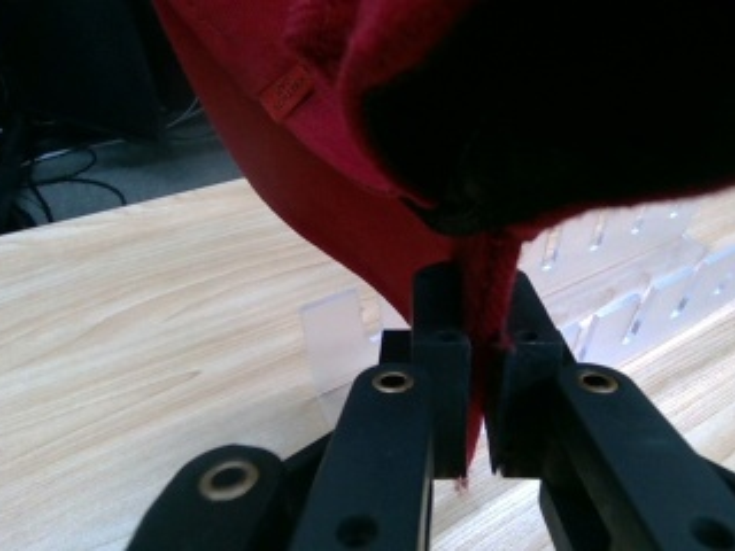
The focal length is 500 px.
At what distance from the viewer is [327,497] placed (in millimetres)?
53

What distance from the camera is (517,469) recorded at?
0.083 m

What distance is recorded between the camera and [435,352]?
0.078m

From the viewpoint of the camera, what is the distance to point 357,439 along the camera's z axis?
6.1 centimetres

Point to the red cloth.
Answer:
[481,138]

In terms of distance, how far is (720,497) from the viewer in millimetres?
49

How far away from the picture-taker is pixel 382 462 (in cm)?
5.7

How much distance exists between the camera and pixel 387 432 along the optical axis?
0.204 feet

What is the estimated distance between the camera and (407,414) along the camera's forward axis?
0.213 ft
